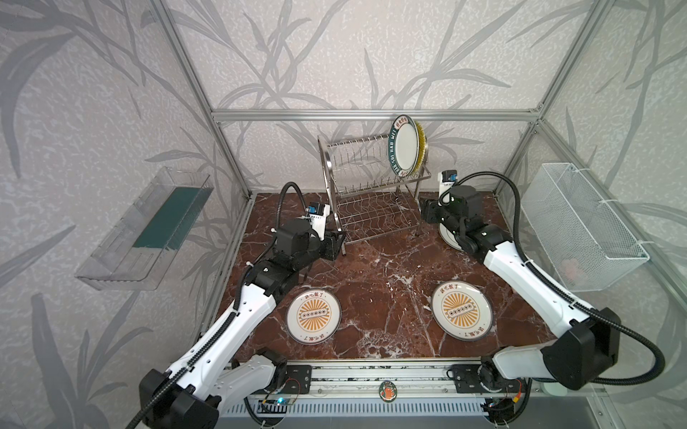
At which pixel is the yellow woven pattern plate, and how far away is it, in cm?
(423, 151), 80.8 cm
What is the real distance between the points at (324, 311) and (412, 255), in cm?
39.2
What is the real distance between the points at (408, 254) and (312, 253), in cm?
50.9
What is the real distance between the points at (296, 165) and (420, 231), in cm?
61.4
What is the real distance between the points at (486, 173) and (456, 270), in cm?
46.3
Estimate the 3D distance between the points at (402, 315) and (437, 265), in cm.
24.5
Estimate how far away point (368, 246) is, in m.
1.049
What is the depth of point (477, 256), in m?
0.573
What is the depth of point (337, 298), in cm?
89.3
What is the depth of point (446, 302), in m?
0.895
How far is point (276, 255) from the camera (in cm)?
56.1
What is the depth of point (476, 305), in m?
0.893
